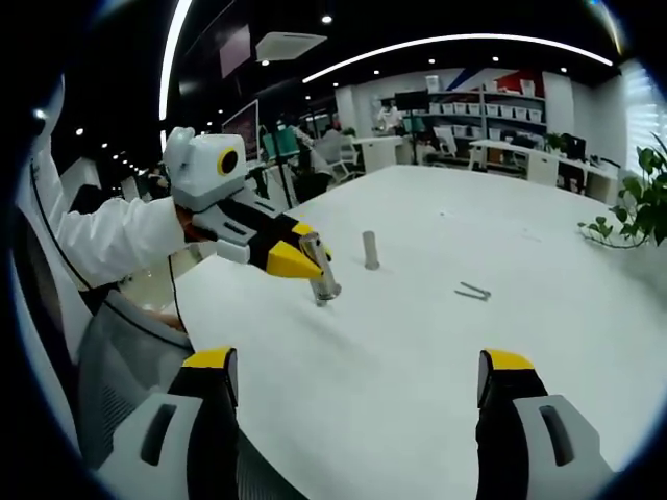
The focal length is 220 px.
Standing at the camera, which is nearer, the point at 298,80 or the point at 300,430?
the point at 300,430

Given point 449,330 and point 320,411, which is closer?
point 320,411

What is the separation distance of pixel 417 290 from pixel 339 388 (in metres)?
0.182

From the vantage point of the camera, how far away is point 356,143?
3.397m

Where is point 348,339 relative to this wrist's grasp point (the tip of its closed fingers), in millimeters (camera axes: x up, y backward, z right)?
(-43, -140, -2)

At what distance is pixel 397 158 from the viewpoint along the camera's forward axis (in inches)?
146.05

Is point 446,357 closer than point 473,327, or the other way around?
point 446,357

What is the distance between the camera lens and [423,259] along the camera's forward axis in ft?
1.248

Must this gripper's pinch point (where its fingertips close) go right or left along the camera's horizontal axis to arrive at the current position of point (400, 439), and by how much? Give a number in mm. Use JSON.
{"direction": "right", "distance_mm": 46}

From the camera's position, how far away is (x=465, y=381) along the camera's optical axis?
18.2 cm

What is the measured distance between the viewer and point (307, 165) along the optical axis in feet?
8.205

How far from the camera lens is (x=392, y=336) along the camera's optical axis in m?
0.257

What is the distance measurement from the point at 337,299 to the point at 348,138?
12.673 feet

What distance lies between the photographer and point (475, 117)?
144.41 inches

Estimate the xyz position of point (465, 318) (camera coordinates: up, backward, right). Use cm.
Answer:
(-8.3, -25.4, 15.6)

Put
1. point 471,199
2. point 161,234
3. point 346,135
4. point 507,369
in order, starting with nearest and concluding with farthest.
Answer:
point 507,369 → point 161,234 → point 471,199 → point 346,135

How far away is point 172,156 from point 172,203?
0.230ft

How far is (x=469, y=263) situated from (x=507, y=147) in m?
2.978

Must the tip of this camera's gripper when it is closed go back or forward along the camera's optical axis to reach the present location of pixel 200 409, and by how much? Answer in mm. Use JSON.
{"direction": "back", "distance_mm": 75}

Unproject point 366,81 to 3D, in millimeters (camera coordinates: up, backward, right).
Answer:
(4849, -4774, 545)

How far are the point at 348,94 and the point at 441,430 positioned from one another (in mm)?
6486

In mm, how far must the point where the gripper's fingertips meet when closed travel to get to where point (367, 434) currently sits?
114

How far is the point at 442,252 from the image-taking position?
1.273ft

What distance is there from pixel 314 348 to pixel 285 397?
75 mm

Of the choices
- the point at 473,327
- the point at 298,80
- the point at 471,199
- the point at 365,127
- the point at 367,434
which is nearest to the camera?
the point at 367,434

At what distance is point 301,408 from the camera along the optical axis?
0.624ft

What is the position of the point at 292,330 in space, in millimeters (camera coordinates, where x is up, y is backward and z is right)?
(-105, -291, -76)
